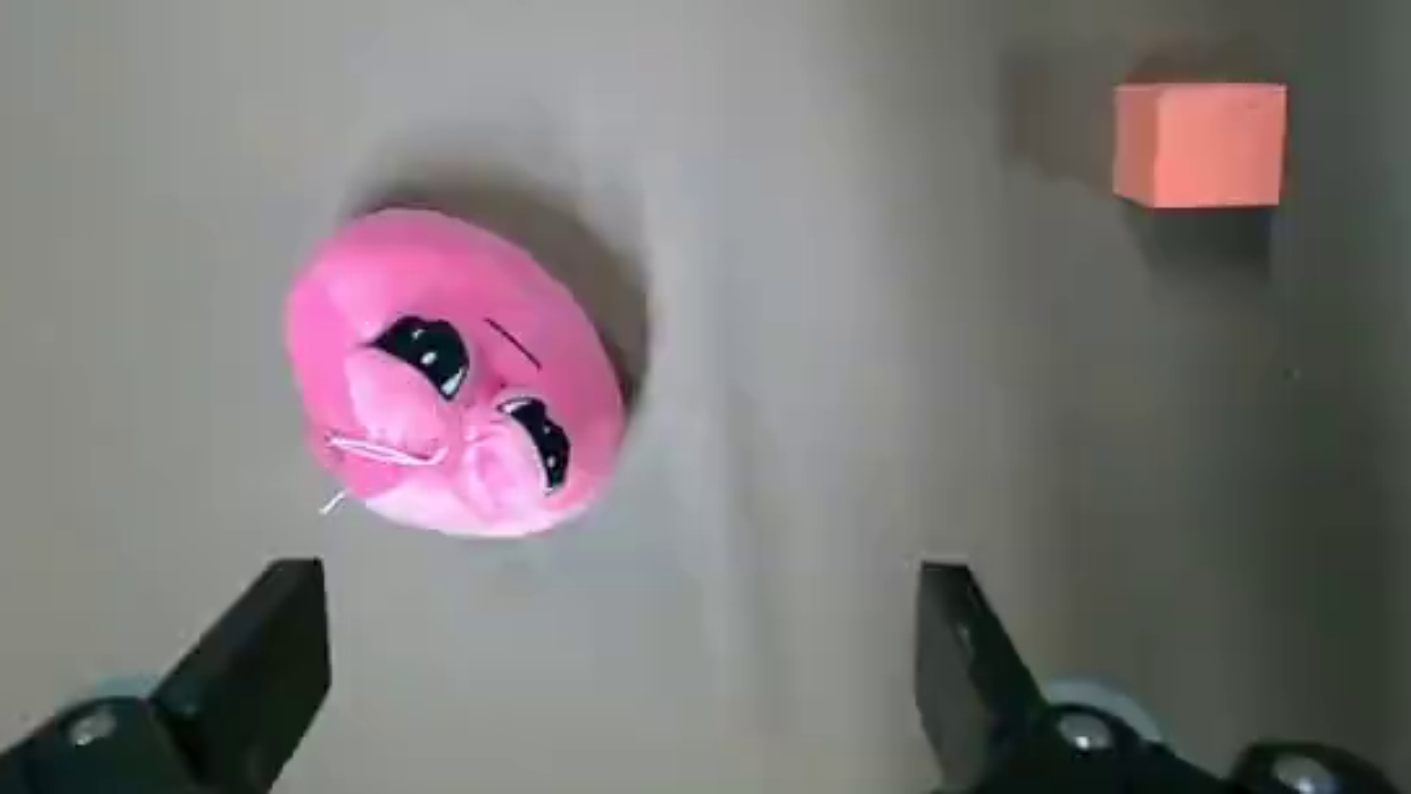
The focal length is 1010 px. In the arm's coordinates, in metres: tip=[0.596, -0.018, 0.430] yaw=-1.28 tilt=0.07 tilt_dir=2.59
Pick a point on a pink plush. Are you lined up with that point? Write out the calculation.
Pink plush: pixel (455, 374)
Where the gripper would land: (716, 212)
Offset right in the image: about -0.110 m
Offset up in the image: about -0.052 m
Image right, in the arm's axes = (cos(yaw), sin(yaw)) = (cos(-1.28), sin(-1.28)) = (0.287, -0.958)
Image up, in the arm's axes = (-sin(yaw), cos(yaw)) = (0.958, 0.287)
Move = offset right * image right + offset up * image up = -0.110 * (0.287, -0.958) + (-0.052) * (0.958, 0.287) = (-0.081, 0.090) m
Target = tip + move = (0.596, -0.018) + (-0.081, 0.090) = (0.515, 0.072) m
Length of the move = sqrt((-0.081)^2 + 0.090^2) = 0.121 m
Lined up (within 0.02 m)? 0.121 >= 0.02, so no
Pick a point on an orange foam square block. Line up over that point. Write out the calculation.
Orange foam square block: pixel (1199, 146)
Where the gripper would land: (716, 212)
Offset right in the image: about 0.244 m
Offset up in the image: about 0.041 m
Image right, in the arm's axes = (cos(yaw), sin(yaw)) = (cos(-1.28), sin(-1.28)) = (0.287, -0.958)
Image up, in the arm's axes = (-sin(yaw), cos(yaw)) = (0.958, 0.287)
Move = offset right * image right + offset up * image up = 0.244 * (0.287, -0.958) + 0.041 * (0.958, 0.287) = (0.109, -0.222) m
Target = tip + move = (0.596, -0.018) + (0.109, -0.222) = (0.705, -0.240) m
Length of the move = sqrt(0.109^2 + (-0.222)^2) = 0.247 m
Lined up before the move (within 0.02 m)? 0.247 >= 0.02, so no
